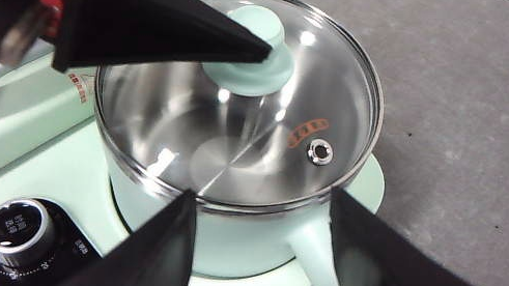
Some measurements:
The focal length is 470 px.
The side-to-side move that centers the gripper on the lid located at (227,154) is 2.4 centimetres to the left.
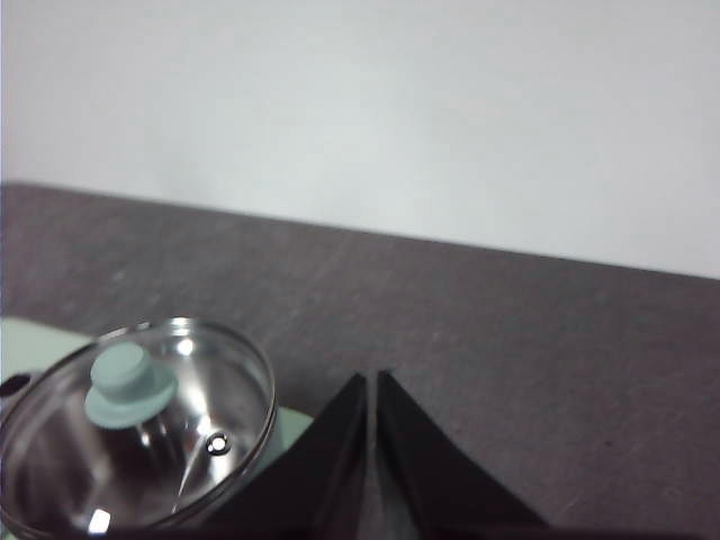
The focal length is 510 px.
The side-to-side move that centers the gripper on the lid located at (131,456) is 16.1 centimetres to the left.
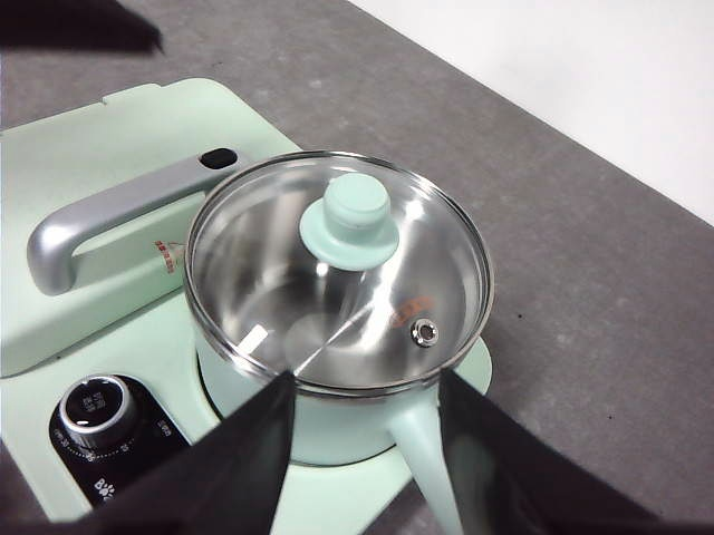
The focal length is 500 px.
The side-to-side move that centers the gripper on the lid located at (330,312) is 2.3 centimetres to the left.
